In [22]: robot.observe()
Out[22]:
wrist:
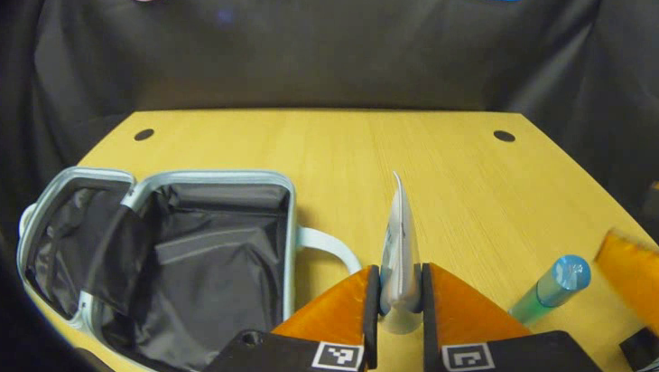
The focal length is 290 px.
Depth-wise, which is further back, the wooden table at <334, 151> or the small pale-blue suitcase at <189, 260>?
wooden table
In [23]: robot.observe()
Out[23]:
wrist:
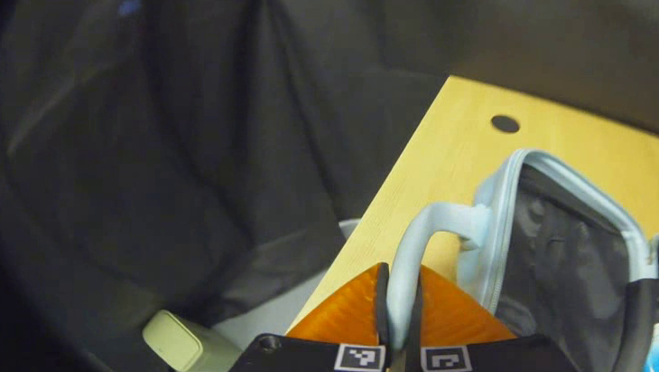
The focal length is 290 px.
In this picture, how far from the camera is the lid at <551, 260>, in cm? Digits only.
21.7
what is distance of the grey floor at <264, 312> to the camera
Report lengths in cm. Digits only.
81.2
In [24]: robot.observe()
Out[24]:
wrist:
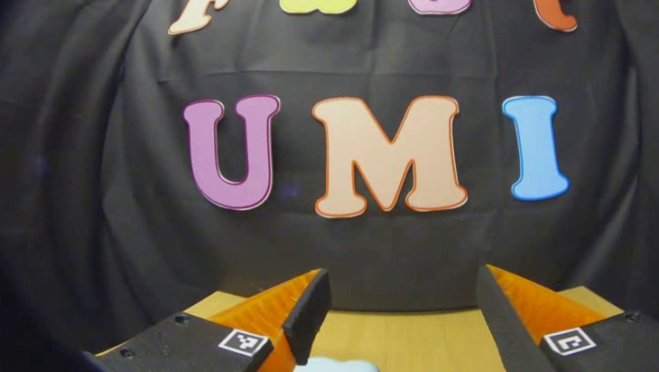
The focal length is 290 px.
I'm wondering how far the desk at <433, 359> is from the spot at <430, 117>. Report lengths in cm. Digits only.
57.9
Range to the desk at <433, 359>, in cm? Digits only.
44.3
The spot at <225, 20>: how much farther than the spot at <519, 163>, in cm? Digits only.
11.5
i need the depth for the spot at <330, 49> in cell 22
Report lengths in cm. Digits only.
54.0
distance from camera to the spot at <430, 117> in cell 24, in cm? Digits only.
58.0
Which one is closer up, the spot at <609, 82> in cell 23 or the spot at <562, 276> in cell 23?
spot at <562, 276> in cell 23
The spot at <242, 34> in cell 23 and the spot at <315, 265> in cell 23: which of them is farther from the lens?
spot at <315, 265> in cell 23
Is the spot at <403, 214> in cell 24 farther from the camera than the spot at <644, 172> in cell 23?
Yes
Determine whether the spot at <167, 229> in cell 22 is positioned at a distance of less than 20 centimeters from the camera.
No
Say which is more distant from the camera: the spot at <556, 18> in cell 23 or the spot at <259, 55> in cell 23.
spot at <259, 55> in cell 23
